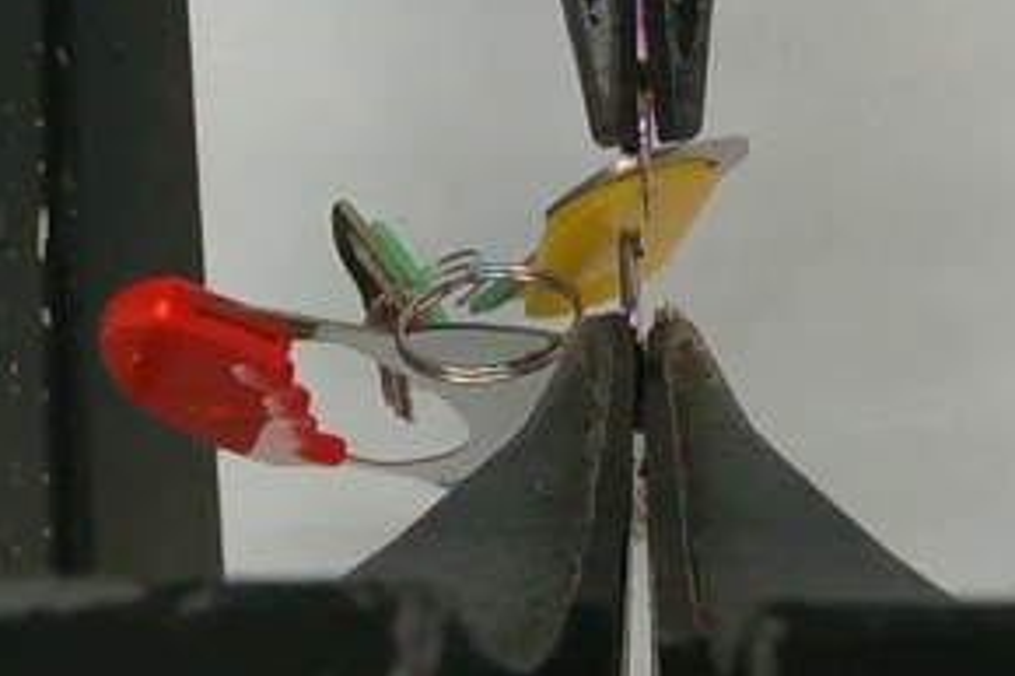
Q: To put the yellow key @ column 586, row 225 at the red-headed key @ column 204, row 359, which way in the frame must it move? Answer with up or down.
Options: up | down
A: down
Q: Is the red-headed key @ column 204, row 359 thinner than 6 cm across?
Options: Yes | No
A: Yes
Q: Moving the yellow key @ column 586, row 225 toward the red-headed key @ column 204, row 359: is that a move to the left or to the right in this view?
Options: left | right
A: left
